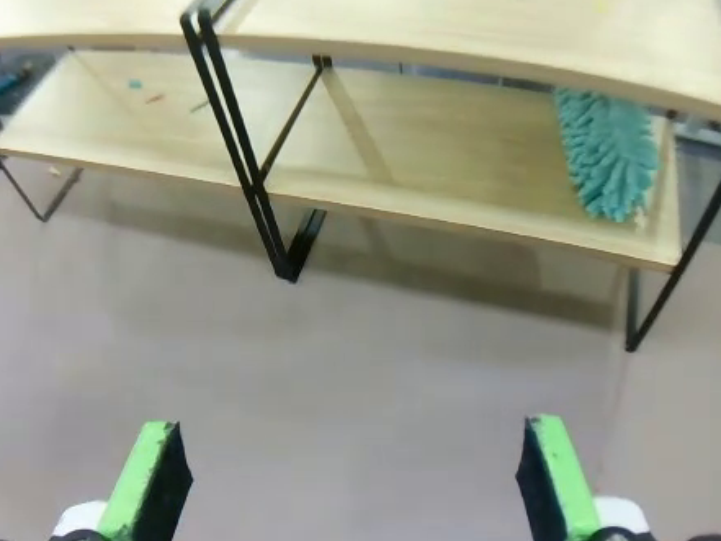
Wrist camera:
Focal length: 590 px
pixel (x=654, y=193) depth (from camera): 51.1 cm.
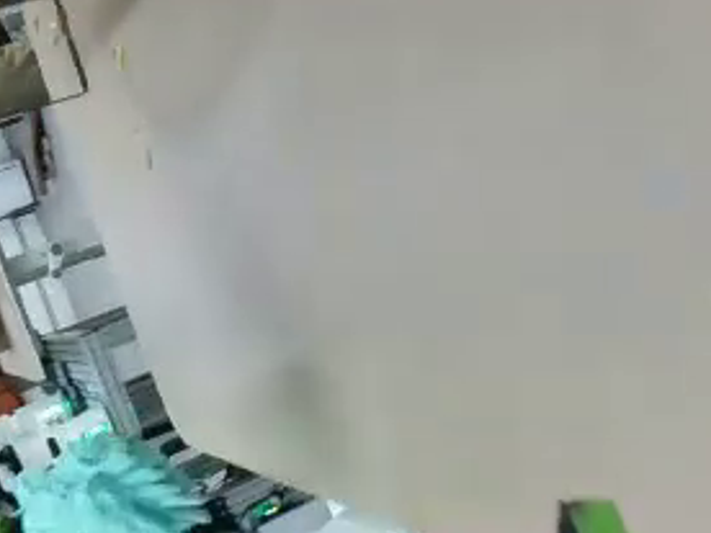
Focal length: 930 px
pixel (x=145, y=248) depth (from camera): 95.4 cm.
